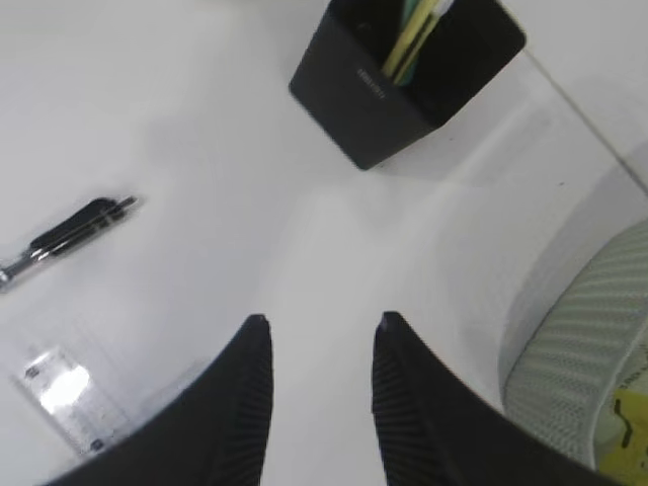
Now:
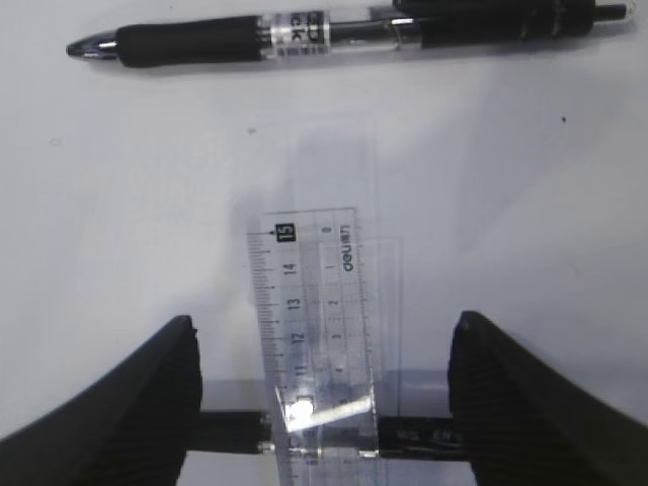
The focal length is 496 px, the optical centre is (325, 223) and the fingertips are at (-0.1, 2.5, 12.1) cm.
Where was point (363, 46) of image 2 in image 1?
[27, 270]
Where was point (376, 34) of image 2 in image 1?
[28, 263]
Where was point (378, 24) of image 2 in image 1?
[27, 259]
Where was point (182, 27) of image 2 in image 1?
out of view
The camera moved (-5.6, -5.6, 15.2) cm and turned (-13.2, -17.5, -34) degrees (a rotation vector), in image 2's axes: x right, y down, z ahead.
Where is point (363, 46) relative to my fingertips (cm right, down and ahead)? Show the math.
Match in image 1: (27, 270)
Lens distortion: small
Without the rotation = (27, 270) rotated by (13.2, 17.5, 34) degrees = (245, 42)
Disparity in x = 245 - 363 = -118 px
Pixels from centre = 245 - 325 = -80 px
Depth = (focal length * move right - pixels from centre * move ahead) / disparity = (496 * (-5.6) - (-80) * 15.2) / (-118) = (-2777.6 - (-1216)) / (-118) = -1561.6 / (-118) = 13.2 cm
Right of the camera = (x - centre x) * depth / focal length = (363 - 325) * 13.2 / 496 = 1.0 cm
Down from the camera = (y - centre y) * depth / focal length = (46 - 223) * 13.2 / 496 = -4.7 cm
From the fingertips = (right, down, depth) - fingertips = (1.0, -4.7, 13.2) - (-0.1, 2.5, 12.1) = (1.1, -7.2, 1.1) cm
Between the fingers? no
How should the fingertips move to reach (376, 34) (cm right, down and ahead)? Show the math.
Match in image 1: (28, 263)
Lens distortion: small
Without the rotation = (28, 263) rotated by (13.2, 17.5, 34) degrees = (249, 37)
Disparity in x = 249 - 376 = -127 px
Pixels from centre = 249 - 325 = -76 px
Depth = (focal length * move right - pixels from centre * move ahead) / disparity = (496 * (-5.6) - (-76) * 15.2) / (-127) = (-2777.6 - (-1155.2)) / (-127) = -1622.4 / (-127) = 12.8 cm
Right of the camera = (x - centre x) * depth / focal length = (376 - 325) * 12.8 / 496 = 1.3 cm
Down from the camera = (y - centre y) * depth / focal length = (34 - 223) * 12.8 / 496 = -4.9 cm
From the fingertips = (right, down, depth) - fingertips = (1.3, -4.9, 12.8) - (-0.1, 2.5, 12.1) = (1.4, -7.4, 0.7) cm
Between the fingers? no
